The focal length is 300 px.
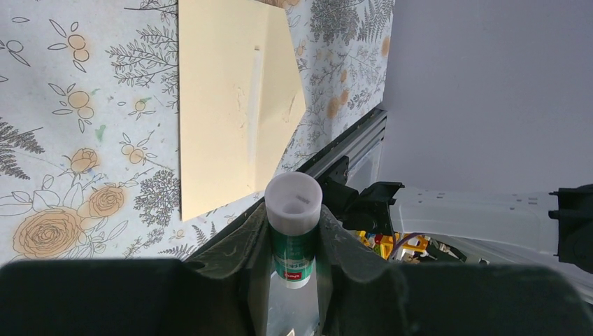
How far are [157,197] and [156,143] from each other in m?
0.052

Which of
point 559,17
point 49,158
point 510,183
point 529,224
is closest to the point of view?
point 49,158

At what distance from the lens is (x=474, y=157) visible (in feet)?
2.213

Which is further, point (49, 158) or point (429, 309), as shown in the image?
point (49, 158)

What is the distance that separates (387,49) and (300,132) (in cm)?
31.9

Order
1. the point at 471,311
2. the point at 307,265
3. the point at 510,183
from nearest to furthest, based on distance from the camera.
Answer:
1. the point at 471,311
2. the point at 307,265
3. the point at 510,183

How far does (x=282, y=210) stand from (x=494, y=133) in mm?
677

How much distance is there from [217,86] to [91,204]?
150 mm

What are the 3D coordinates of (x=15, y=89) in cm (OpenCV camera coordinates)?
(-16.7, -4.8, 17.6)

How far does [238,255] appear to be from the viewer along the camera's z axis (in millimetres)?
82

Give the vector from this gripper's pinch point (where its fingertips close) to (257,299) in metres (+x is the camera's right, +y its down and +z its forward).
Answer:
(-0.010, 0.020, -0.060)

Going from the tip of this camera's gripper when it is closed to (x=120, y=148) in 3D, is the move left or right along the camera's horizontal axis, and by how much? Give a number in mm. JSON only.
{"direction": "left", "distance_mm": 138}

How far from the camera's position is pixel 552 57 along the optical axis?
51.5 cm

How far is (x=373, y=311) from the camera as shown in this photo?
0.166 ft

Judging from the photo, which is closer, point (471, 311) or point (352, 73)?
point (471, 311)

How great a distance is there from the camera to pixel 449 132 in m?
0.679

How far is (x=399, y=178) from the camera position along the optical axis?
819 millimetres

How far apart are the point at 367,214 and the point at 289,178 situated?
380 mm

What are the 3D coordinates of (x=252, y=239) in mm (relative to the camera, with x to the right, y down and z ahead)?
(-14, 21, 95)

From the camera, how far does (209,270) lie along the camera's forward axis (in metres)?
0.068

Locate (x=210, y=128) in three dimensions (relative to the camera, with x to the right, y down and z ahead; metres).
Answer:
(-0.088, -0.043, 0.302)

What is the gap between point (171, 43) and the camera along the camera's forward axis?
24.4 cm

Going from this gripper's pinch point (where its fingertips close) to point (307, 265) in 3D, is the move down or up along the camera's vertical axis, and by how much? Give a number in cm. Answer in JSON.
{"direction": "down", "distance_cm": 2.0}

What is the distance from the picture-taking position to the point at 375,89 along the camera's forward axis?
0.636 meters

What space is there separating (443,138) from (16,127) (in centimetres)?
72.5

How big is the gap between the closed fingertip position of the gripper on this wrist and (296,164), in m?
0.322

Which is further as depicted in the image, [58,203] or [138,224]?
[138,224]
